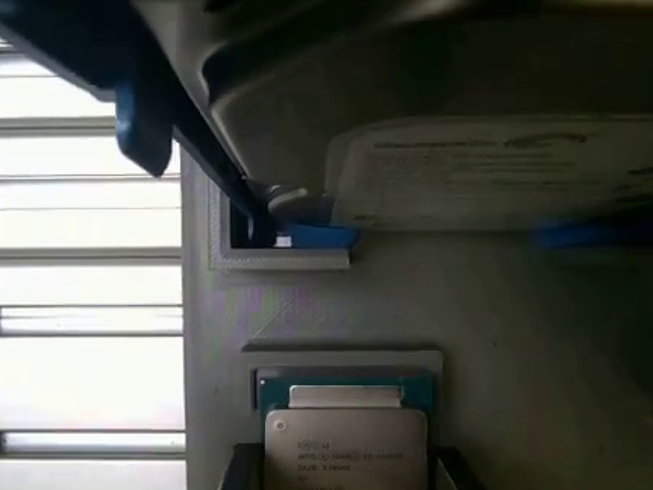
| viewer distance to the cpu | 139 millimeters |
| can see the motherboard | No |
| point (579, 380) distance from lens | 178 millimeters |
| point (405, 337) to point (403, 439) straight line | 41 millimeters |
